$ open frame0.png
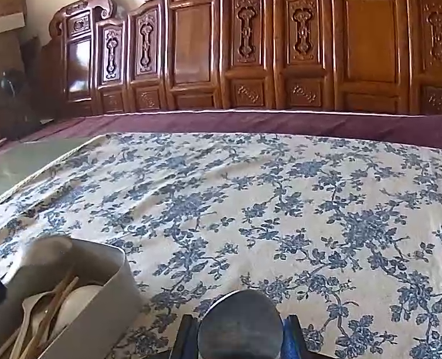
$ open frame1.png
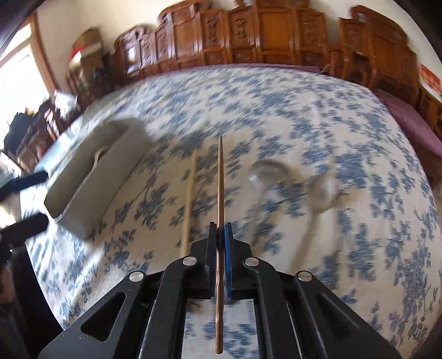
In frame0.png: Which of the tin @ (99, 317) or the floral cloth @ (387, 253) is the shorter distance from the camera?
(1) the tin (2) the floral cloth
(1)

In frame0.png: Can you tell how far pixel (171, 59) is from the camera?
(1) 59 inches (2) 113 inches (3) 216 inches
(1)

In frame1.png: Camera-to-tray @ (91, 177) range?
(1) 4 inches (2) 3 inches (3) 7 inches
(3)

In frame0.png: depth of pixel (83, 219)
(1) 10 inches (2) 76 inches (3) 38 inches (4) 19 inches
(4)

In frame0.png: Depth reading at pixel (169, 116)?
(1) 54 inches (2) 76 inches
(1)

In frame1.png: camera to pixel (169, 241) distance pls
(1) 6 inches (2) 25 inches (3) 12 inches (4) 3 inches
(1)

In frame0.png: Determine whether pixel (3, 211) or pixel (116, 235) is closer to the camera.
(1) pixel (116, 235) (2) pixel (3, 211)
(1)

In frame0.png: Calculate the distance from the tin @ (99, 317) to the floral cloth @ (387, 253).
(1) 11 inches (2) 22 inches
(1)

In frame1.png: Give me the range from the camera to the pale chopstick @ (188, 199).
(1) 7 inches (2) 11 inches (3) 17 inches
(1)

